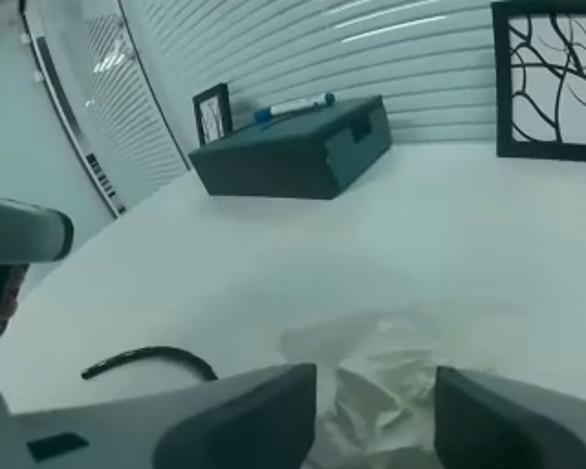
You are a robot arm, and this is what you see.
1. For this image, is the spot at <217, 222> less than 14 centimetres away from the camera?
no
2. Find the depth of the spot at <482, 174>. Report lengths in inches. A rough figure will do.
The camera is 8 inches from the spot at <482, 174>.
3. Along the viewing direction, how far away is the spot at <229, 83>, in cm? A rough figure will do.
51 centimetres, roughly.
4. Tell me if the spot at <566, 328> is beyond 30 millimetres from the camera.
yes
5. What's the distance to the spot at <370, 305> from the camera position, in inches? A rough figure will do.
Close to 6 inches.
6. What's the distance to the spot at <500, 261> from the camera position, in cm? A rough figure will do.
About 13 centimetres.
